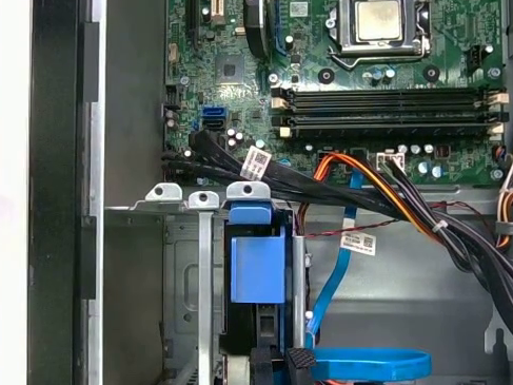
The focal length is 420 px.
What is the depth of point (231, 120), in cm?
31.2
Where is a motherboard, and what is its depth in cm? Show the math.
Position in the image: (363, 53)
Edge pixels: (166, 67), (502, 67)
Size in pixels = 502 - 166 = 336 px
Physical size ~ 24.6 cm
Distance from the camera = focal length * physical size / size in pixels = 420 * 24.6 / 336 = 30.8 cm
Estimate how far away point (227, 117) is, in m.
0.312
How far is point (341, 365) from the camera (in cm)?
16.3
